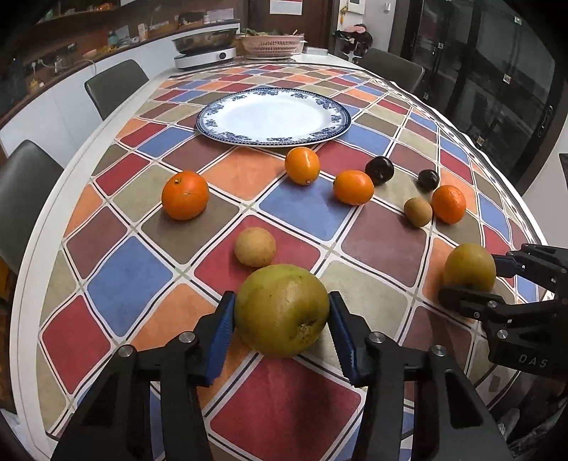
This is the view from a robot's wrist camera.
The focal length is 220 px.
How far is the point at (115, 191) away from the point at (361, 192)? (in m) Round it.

0.26 metres.

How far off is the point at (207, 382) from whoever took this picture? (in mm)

59 millimetres.

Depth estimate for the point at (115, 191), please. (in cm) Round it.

20 centimetres.

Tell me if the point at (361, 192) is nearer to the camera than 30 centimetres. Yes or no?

Yes.

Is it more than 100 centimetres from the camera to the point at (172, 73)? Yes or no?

No.

